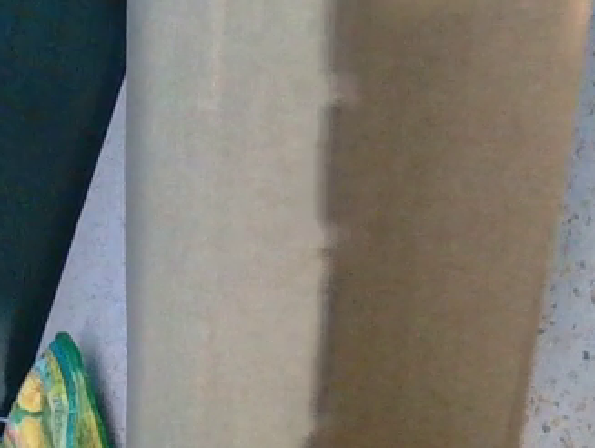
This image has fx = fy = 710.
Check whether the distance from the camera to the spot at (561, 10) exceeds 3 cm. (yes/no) Yes
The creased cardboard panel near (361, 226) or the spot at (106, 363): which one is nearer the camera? The creased cardboard panel near (361, 226)
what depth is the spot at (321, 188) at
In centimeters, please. 6.2 cm
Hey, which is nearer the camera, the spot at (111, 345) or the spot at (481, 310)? The spot at (481, 310)
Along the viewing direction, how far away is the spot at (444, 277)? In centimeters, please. 6.9 cm
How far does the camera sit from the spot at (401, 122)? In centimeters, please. 6.4 cm
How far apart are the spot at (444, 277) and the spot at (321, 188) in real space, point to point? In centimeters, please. 1.6 cm
